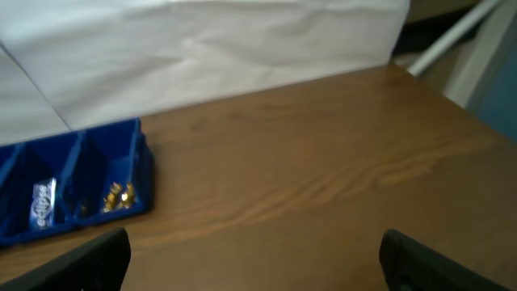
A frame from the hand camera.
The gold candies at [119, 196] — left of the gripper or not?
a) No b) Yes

b) Yes

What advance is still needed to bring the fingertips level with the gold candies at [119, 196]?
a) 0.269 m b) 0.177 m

a) 0.269 m

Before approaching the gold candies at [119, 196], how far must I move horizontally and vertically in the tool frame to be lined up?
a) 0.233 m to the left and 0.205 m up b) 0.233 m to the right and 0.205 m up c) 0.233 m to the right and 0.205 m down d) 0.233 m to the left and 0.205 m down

d) 0.233 m to the left and 0.205 m down

